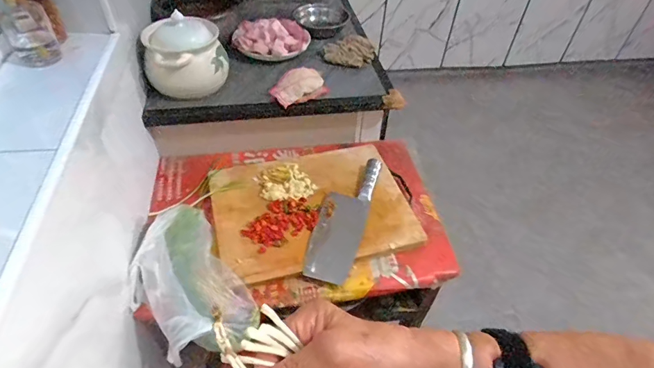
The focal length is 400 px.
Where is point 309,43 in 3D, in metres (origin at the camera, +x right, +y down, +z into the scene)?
(-0.044, -0.368, 1.044)

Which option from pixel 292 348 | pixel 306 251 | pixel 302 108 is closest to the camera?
pixel 292 348

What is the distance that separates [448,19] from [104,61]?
6.868 feet

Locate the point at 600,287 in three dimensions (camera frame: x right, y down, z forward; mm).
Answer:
(1075, 407, 1567)

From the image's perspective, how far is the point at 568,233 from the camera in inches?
64.55

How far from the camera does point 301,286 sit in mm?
726

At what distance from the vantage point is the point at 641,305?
5.002 feet

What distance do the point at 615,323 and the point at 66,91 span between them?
2.004 m

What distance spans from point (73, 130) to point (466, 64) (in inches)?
99.40

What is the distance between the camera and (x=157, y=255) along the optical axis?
0.688 metres

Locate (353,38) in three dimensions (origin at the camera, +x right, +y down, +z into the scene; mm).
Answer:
(66, -371, 1018)

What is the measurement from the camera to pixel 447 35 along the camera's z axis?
239.9 centimetres

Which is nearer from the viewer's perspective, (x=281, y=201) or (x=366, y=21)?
(x=281, y=201)

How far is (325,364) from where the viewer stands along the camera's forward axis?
0.856 ft

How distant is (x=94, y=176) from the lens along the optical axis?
2.012ft

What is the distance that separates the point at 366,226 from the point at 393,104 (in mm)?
302

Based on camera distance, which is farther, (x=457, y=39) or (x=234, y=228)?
(x=457, y=39)

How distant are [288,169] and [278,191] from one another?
72 millimetres

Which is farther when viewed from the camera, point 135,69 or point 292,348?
point 135,69

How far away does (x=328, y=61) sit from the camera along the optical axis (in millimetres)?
1018

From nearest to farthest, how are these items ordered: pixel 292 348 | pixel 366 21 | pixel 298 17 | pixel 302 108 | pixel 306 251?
pixel 292 348 → pixel 306 251 → pixel 302 108 → pixel 298 17 → pixel 366 21

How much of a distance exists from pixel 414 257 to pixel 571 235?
1213 mm

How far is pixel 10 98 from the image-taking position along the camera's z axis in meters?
0.586
